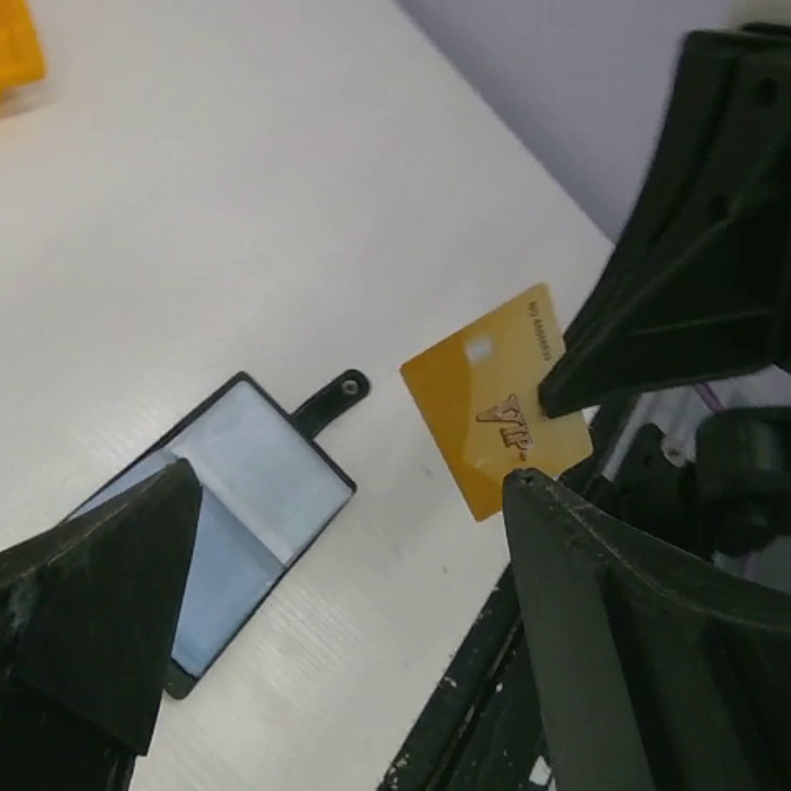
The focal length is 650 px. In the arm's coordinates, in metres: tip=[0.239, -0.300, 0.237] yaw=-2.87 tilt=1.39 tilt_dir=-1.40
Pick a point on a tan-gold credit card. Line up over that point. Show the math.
Tan-gold credit card: pixel (475, 383)
Where the gripper would land: (147, 625)
Offset right in the image ≈ 0.056 m
Offset up in the image ≈ 0.052 m
Image right, in the arm's axes = (cos(yaw), sin(yaw)) = (cos(-2.87), sin(-2.87)) = (-0.963, -0.268)
Image up, in the arm's axes = (-sin(yaw), cos(yaw)) = (0.268, -0.963)
Move = offset right * image right + offset up * image up = 0.056 * (-0.963, -0.268) + 0.052 * (0.268, -0.963) = (-0.040, -0.065) m
New position = tip + move = (0.239, -0.300) + (-0.040, -0.065) = (0.199, -0.365) m
Length of the move = sqrt((-0.040)^2 + (-0.065)^2) = 0.076 m
Lined up before the move (within 0.02 m)? 0.076 >= 0.02, so no
